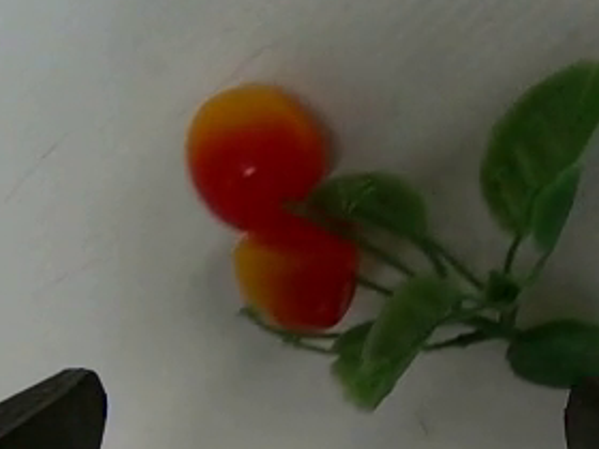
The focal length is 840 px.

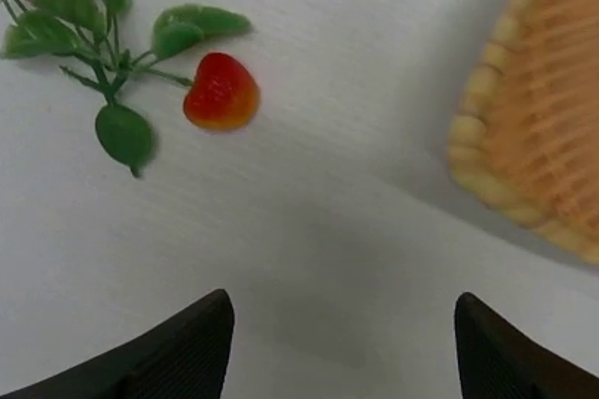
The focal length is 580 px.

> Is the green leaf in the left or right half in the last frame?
Left.
